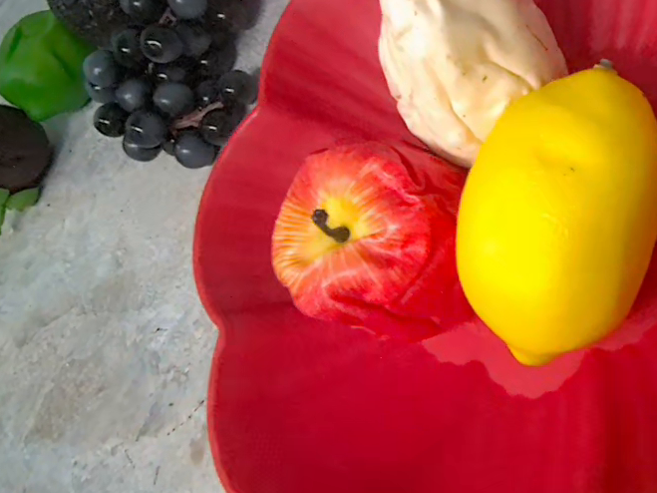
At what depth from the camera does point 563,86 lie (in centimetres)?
20.0

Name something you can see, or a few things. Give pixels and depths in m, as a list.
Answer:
- big smooth lemon (558, 212): 0.188 m
- red apple (354, 237): 0.233 m
- fruit bowl (513, 481): 0.214 m

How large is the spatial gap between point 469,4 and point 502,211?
0.220 feet

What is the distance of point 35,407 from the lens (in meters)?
0.456

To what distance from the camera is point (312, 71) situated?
1.017ft

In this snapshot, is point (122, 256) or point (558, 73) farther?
point (122, 256)

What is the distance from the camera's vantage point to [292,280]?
24.5 centimetres

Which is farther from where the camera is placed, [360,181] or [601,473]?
[360,181]

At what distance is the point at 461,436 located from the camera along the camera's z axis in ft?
0.796

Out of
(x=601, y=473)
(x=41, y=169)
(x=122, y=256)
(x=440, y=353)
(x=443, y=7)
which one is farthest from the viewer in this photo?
(x=41, y=169)

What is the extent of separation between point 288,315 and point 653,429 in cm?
15.1

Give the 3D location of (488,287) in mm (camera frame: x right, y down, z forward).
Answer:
(47, 12, 198)

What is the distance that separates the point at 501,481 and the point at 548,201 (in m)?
0.087

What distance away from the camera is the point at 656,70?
229 millimetres

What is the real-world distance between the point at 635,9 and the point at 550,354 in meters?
0.131

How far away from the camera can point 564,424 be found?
216 millimetres

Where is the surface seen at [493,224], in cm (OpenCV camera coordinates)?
(4.8, -0.6, 19.7)

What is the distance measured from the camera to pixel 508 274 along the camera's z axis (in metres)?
0.193
